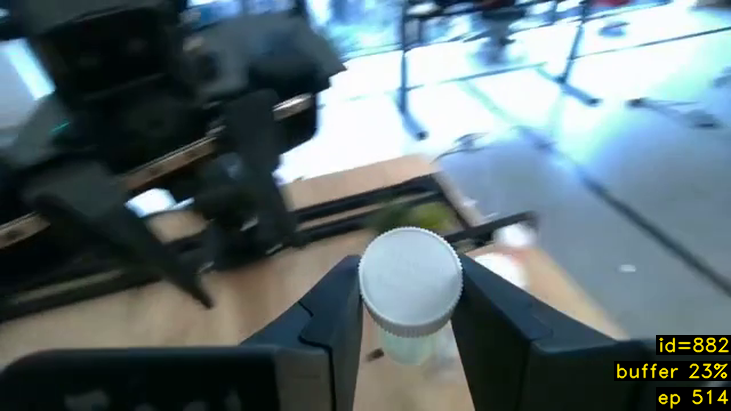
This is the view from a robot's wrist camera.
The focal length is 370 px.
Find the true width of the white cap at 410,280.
0.024 m.
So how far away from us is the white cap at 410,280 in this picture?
0.089 m.
